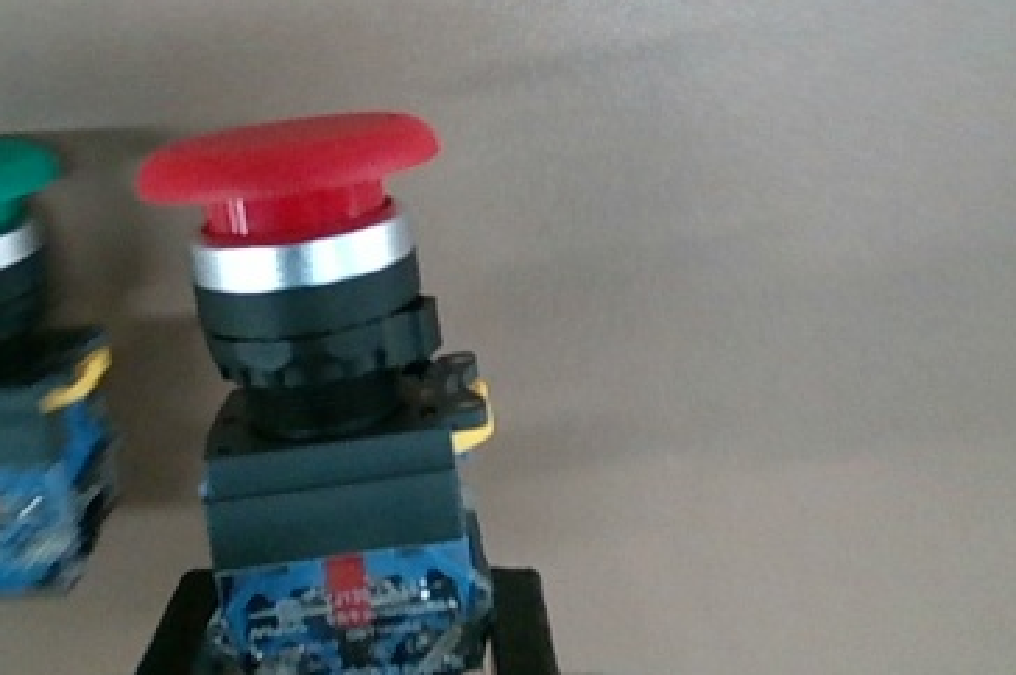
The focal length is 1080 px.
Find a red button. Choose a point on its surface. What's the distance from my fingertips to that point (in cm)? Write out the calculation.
Where the fingertips would meet: at (359, 626), depth ≈ 16.4 cm
Red button: at (297, 179), depth ≈ 13.3 cm
Ahead = object depth − fingertip depth = 13.3 − 16.4 = -3.1 cm
Right of the fingertips ≈ -0.6 cm
Down from the fingertips ≈ -6.6 cm
Distance = √(ahead² + right² + down²) = √((-3.1)² + (-0.6)² + (-6.6)²) = 7.3 cm
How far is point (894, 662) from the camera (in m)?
0.235
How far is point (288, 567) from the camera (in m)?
0.140
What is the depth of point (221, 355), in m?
0.143
